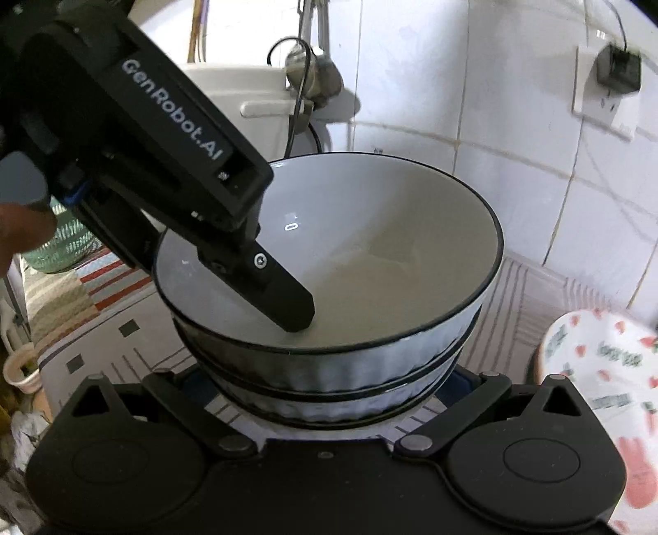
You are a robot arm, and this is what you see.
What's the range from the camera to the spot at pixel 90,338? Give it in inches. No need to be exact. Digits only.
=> 8
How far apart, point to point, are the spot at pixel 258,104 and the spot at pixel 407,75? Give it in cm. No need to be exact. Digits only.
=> 20
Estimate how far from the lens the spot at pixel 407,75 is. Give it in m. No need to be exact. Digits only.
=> 0.32
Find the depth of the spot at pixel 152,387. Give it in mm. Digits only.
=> 72
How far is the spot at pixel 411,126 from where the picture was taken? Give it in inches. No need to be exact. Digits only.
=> 14
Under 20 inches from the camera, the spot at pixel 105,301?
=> yes
